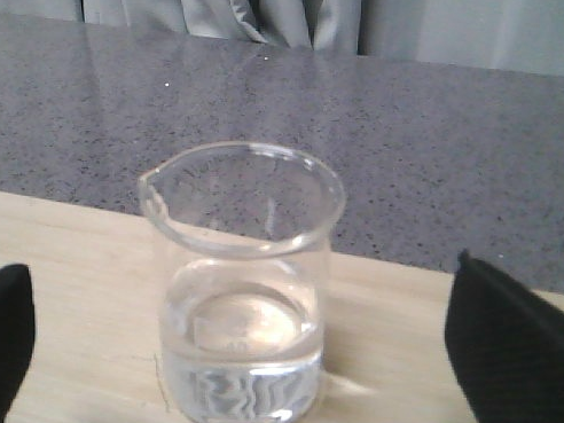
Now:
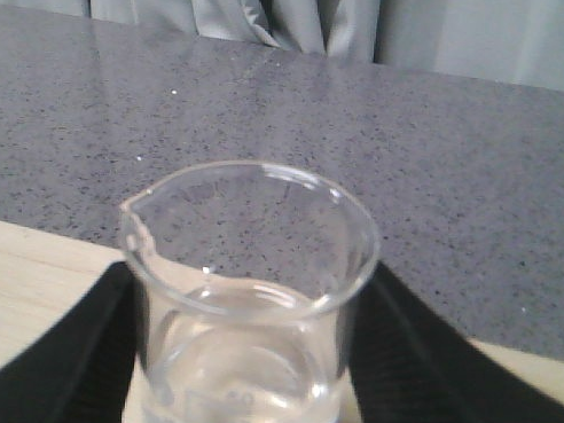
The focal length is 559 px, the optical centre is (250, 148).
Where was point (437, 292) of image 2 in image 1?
[419, 245]
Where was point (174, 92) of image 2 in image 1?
[167, 84]
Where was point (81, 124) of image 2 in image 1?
[79, 114]
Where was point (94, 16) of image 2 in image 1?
[87, 20]
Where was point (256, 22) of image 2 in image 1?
[244, 19]
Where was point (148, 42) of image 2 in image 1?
[140, 43]
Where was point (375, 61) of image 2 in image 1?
[359, 53]
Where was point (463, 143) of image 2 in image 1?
[444, 121]
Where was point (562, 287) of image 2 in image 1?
[536, 237]
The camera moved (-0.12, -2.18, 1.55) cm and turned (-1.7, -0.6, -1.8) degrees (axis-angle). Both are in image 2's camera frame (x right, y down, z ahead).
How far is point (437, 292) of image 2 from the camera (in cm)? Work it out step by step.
In image 1: (419, 245)
Lens distortion: small
Corrected for the turn = (419, 245) rotated by (1.7, 0.6, 1.8) degrees = (422, 234)
Parallax in y = 234 − 292 = -58 px
Pixels from centre = 234 − 148 = 86 px
Depth = (focal length × move down − pixels from centre × move ahead) / parallax = (559 × (-2.18) − 86 × 1.55) / (-58) = (-1218.62 − 133.3) / (-58) = -1351.92 / (-58) = 23.3 cm
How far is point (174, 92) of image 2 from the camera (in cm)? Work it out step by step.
In image 1: (167, 84)
Lens distortion: small
Corrected for the turn = (167, 84) rotated by (1.7, 0.6, 1.8) degrees = (175, 65)
Parallax in y = 65 − 92 = -27 px
Pixels from centre = 65 − 148 = -83 px
Depth = (focal length × move down − pixels from centre × move ahead) / parallax = (559 × (-2.18) − (-83) × 1.55) / (-27) = (-1218.62 − (-128.65)) / (-27) = -1089.97 / (-27) = 40.4 cm
